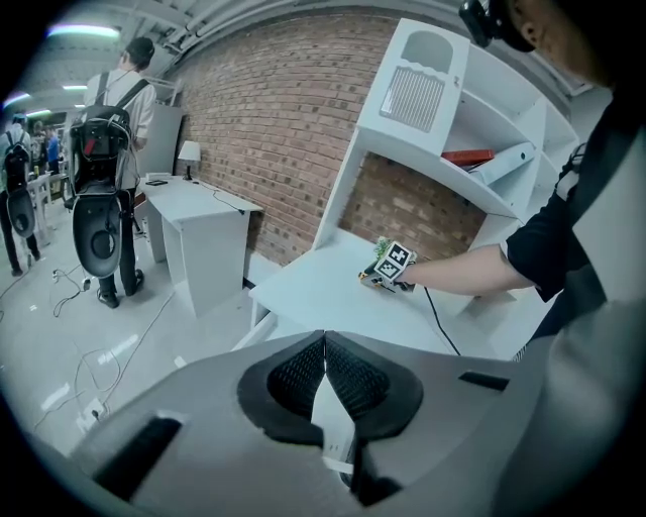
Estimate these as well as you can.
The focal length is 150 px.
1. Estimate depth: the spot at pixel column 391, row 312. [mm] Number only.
459
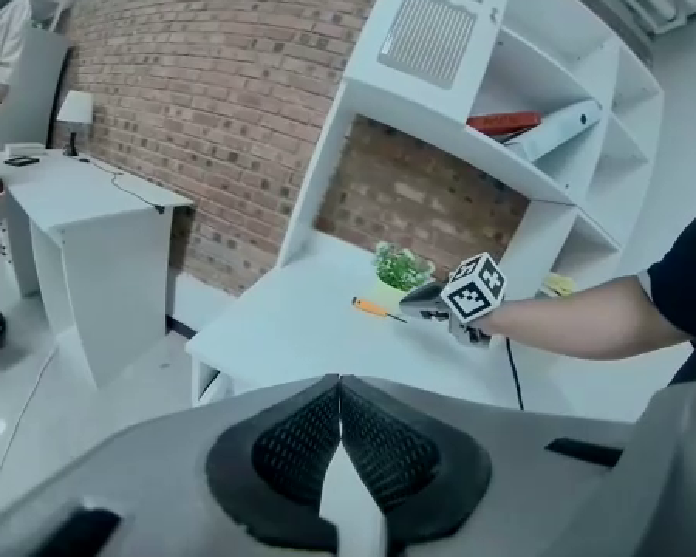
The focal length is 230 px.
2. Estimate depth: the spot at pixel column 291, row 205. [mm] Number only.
860
